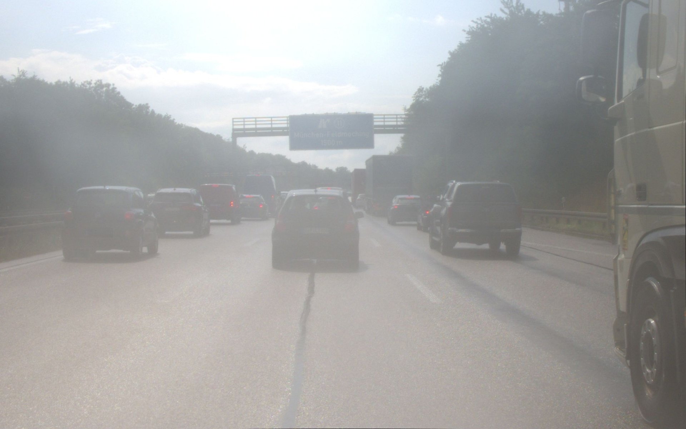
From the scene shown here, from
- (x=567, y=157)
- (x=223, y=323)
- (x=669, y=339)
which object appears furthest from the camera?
(x=567, y=157)

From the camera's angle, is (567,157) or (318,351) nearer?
(318,351)

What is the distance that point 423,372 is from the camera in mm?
10425

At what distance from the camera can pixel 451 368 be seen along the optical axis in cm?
1045

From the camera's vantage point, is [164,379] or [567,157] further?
[567,157]

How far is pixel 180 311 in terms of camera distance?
15.3 meters

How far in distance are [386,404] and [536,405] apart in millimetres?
1066

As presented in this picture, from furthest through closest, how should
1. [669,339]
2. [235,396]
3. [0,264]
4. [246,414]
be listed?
[0,264], [235,396], [246,414], [669,339]

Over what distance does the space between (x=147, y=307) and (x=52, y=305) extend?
52.3 inches

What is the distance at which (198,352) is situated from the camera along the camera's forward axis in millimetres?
11531

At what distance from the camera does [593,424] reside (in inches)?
318

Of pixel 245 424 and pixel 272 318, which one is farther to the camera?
pixel 272 318

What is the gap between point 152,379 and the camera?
9803mm

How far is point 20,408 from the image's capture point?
8480 mm

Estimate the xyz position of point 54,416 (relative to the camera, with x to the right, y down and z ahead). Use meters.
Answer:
(-1.95, 1.39, 8.32)

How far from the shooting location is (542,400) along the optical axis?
9099 mm

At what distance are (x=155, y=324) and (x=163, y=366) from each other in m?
3.66

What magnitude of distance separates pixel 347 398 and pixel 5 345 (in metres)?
4.57

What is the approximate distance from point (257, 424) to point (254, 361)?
2777mm

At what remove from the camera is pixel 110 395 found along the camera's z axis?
904 cm

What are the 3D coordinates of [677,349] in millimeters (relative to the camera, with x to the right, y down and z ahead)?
(2066, 847, 7516)

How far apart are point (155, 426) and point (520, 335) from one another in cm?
607

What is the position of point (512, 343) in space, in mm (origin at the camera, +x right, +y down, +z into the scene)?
(1699, 1311, 12129)
